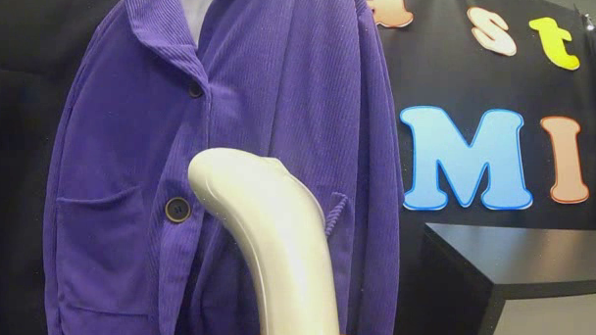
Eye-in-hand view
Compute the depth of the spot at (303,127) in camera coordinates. 27.7 cm.
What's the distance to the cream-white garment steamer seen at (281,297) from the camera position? 11.1 cm.
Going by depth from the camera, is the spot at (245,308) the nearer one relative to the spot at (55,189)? Yes.
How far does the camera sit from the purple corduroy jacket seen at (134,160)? 29.1 cm.
